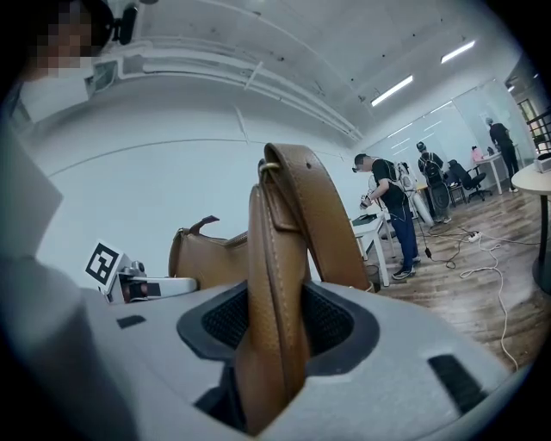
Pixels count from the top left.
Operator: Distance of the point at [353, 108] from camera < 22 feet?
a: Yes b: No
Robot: a: Yes
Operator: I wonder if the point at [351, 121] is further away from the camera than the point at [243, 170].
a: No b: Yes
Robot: b: Yes
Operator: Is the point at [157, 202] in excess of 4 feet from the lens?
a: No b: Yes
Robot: a: No
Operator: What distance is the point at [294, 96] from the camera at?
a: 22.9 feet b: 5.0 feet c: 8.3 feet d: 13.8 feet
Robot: b: 5.0 feet
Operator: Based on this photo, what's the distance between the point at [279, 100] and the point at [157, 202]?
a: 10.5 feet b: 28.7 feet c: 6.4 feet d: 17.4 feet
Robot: c: 6.4 feet
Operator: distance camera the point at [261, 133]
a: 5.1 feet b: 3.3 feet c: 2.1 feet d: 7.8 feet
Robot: a: 5.1 feet
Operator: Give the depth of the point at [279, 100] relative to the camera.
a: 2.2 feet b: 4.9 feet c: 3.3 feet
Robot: b: 4.9 feet
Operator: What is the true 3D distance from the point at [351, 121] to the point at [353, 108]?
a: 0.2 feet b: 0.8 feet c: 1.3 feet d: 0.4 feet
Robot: c: 1.3 feet
